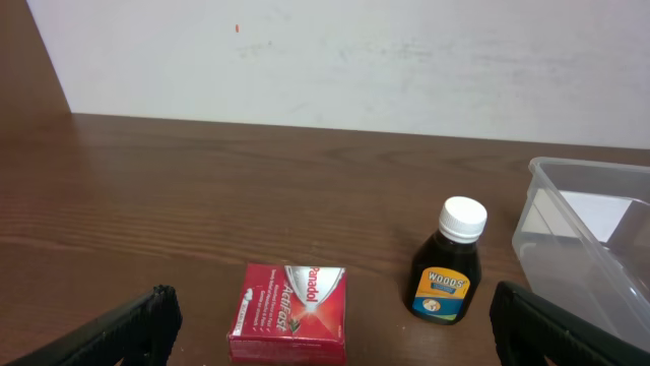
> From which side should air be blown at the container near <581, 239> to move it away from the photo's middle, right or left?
left
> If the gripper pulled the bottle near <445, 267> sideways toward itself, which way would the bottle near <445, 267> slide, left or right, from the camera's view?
left
